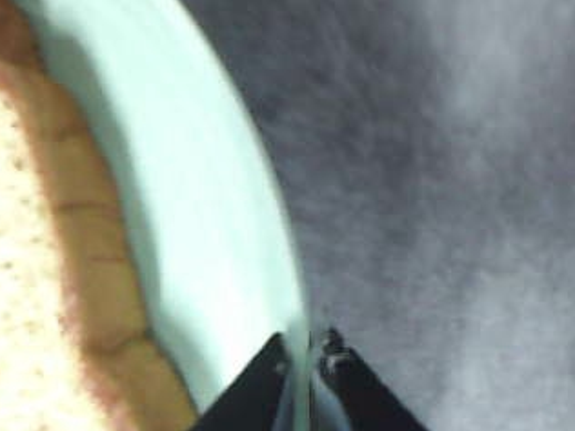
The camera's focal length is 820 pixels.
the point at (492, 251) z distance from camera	5.9 in
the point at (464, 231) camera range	5.9 in
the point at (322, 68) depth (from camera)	6.2 in
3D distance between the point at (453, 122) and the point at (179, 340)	2.7 in
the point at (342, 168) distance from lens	6.2 in
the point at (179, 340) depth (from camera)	6.6 in
